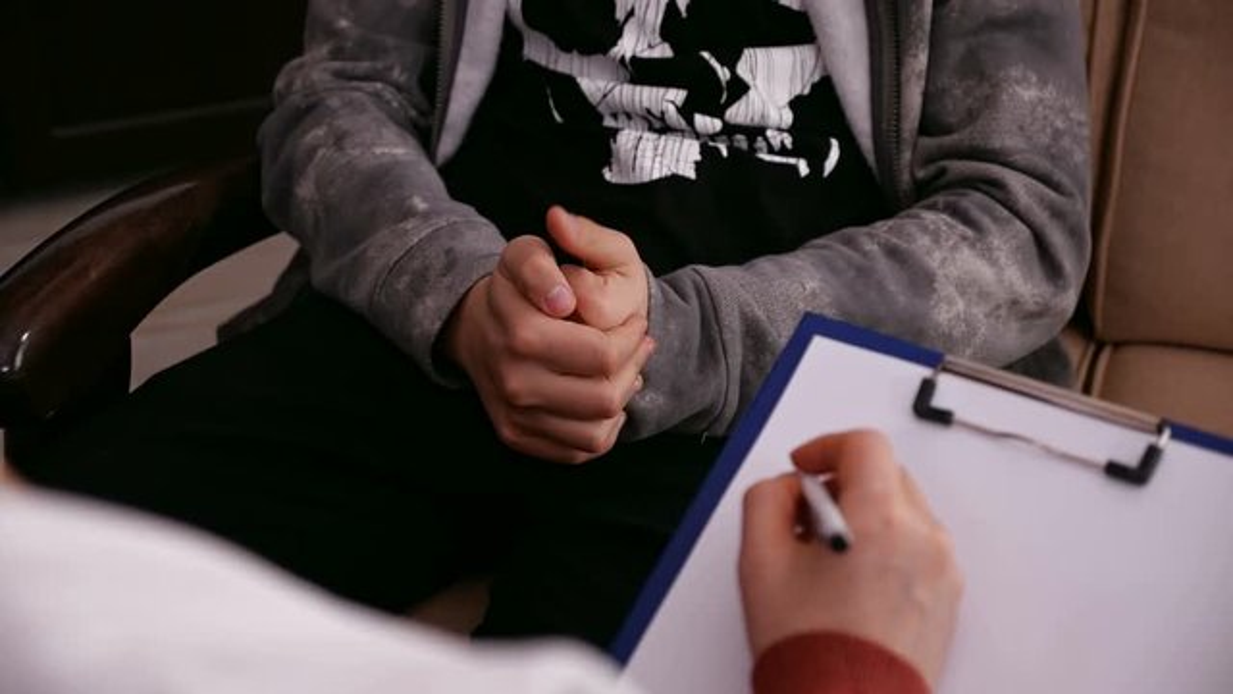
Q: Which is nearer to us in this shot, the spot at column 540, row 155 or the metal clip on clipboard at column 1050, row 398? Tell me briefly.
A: The metal clip on clipboard at column 1050, row 398 sits closer.
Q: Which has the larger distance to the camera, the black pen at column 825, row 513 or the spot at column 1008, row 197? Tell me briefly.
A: The spot at column 1008, row 197.
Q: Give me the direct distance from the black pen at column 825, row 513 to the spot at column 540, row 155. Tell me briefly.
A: My estimate is 55 cm.
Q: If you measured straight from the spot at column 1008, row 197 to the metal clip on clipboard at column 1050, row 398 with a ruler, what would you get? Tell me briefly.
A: approx 33 cm
